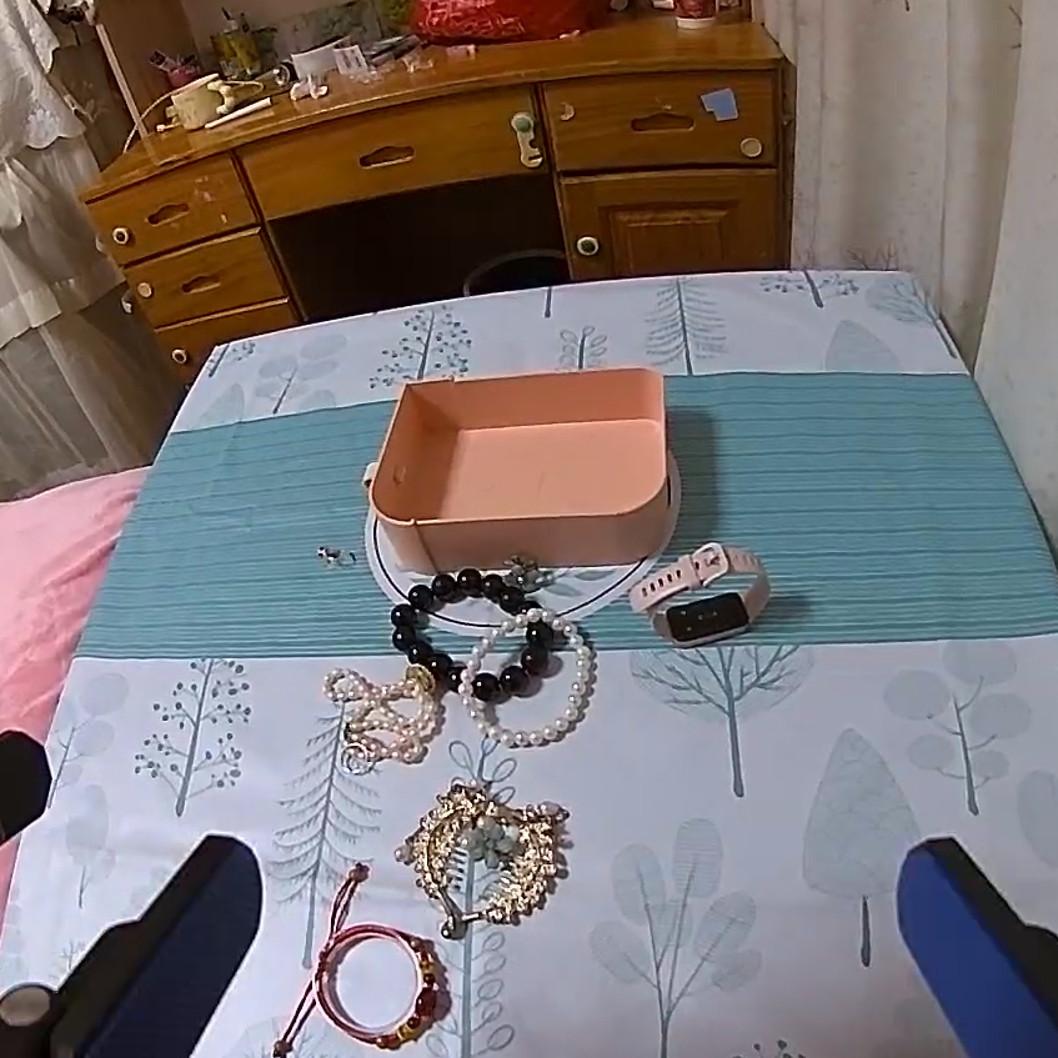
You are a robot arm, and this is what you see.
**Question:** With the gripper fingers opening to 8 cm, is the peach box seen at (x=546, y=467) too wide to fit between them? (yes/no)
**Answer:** Yes.

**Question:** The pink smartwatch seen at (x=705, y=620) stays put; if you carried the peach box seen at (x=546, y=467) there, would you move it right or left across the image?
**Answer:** Right.

